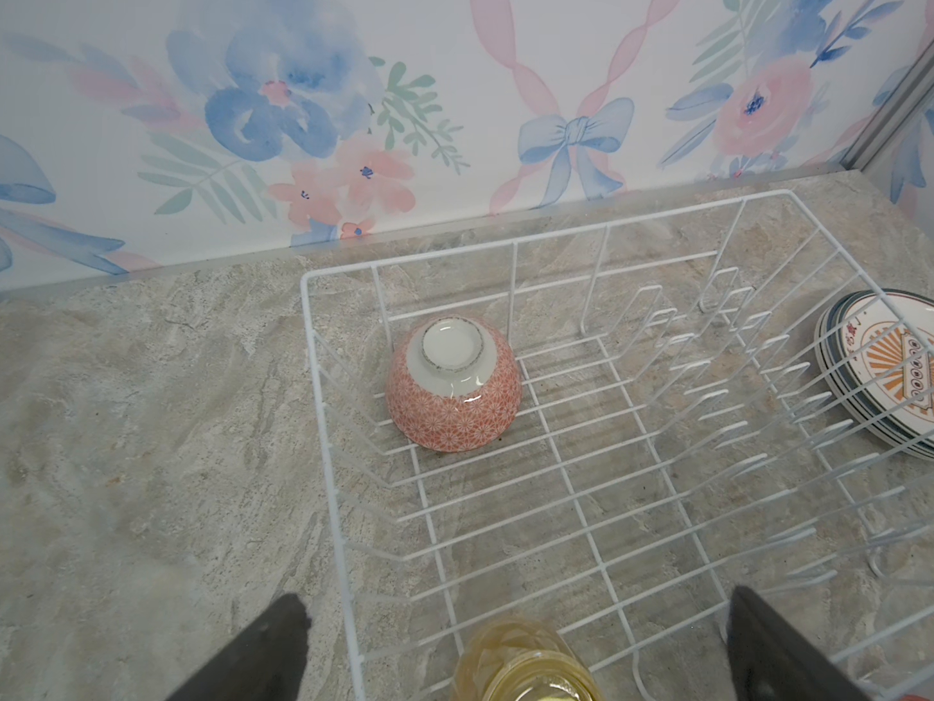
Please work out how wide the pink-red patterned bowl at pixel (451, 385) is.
I'd estimate 10.5 centimeters.
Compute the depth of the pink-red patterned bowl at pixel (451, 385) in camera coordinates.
About 32.0 centimeters from the camera.
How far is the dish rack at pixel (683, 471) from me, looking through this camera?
38.5 centimeters.
